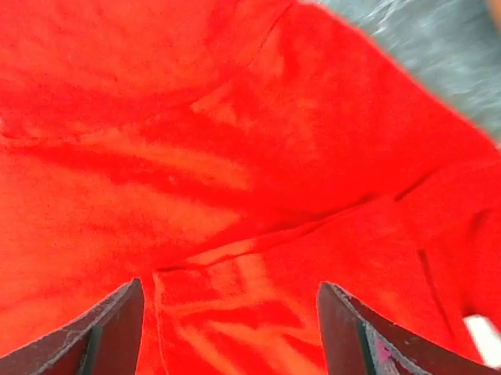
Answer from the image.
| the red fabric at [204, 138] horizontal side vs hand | left |
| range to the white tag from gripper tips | 6.4 inches |
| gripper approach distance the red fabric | 5.5 inches |
